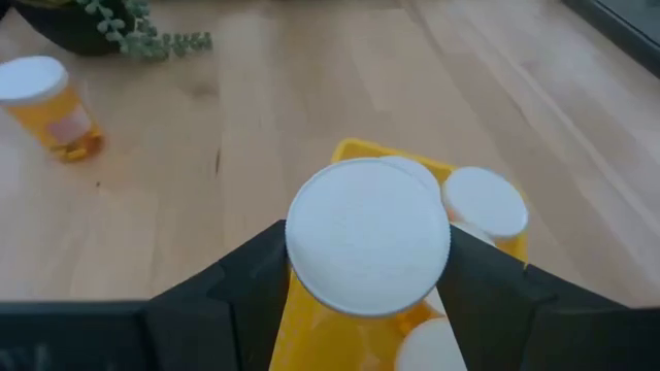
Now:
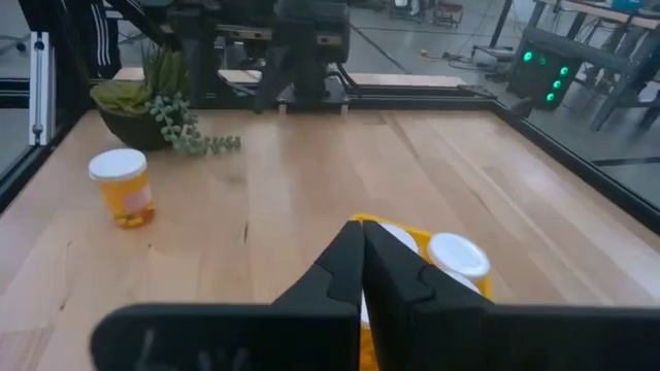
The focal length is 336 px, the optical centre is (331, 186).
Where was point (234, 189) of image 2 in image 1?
[203, 103]
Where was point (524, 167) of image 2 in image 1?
[576, 60]
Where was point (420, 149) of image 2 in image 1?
[442, 40]
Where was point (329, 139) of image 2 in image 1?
[325, 30]
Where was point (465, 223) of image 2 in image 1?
[496, 139]
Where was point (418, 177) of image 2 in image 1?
[438, 79]
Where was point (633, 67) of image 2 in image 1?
out of view
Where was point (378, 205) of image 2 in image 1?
[386, 119]
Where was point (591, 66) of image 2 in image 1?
out of view
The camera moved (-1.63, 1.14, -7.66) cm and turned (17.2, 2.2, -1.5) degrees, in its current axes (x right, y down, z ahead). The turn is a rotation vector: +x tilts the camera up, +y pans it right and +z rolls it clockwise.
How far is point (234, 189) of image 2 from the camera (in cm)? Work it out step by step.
In image 1: (203, 103)
Lens distortion: small
Without the rotation = (203, 103) rotated by (-17.2, -2.2, 1.5) degrees = (193, 202)
Parallax in x = 193 - 234 = -41 px
Pixels from centre = 193 - 331 = -138 px
Depth = (focal length * move right - pixels from centre * move ahead) / parallax = (336 * (-1.63) - (-138) * (-7.66)) / (-41) = (-547.68 - 1057.08) / (-41) = -1604.76 / (-41) = 39.1 cm
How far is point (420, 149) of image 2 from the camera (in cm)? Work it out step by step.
In image 1: (442, 40)
Lens distortion: small
Without the rotation = (442, 40) rotated by (-17.2, -2.2, 1.5) degrees = (422, 152)
Parallax in y = 152 - 149 = 3 px, too small to triangulate
Depth by eye ~ 51.1 cm
